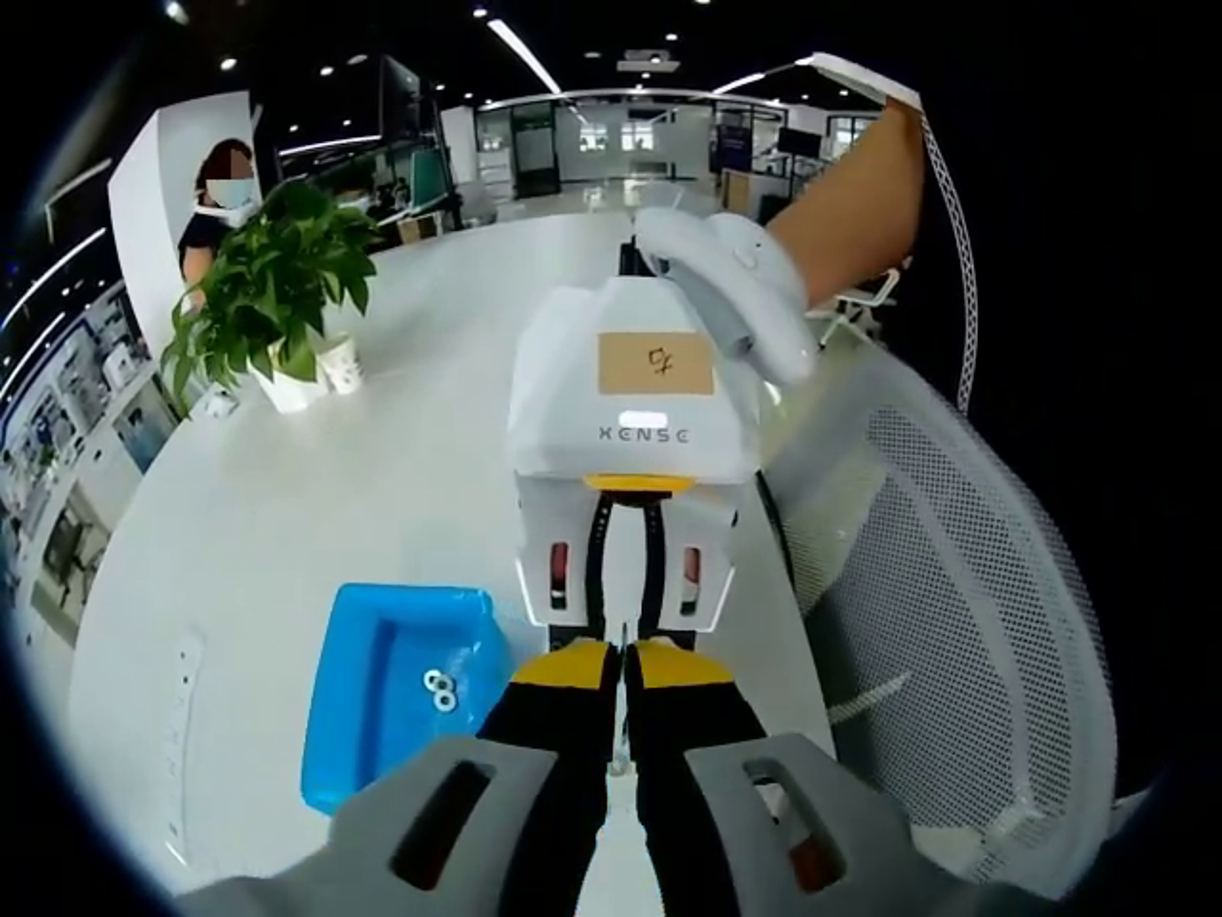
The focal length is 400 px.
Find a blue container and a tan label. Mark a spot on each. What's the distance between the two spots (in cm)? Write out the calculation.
Blue container: pixel (375, 717), depth ≈ 20.3 cm
Tan label: pixel (638, 362), depth ≈ 8.7 cm
Gap across the image ≈ 26.8 cm
Depth gap = 20.3 − 8.7 = 11.6 cm
Straight-line distance = √(gap across the image² + depth gap²) = √(26.8² + 11.6²) = 29.2 cm
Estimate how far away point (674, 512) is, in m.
0.15
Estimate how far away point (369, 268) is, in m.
0.48
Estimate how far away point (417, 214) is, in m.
1.24
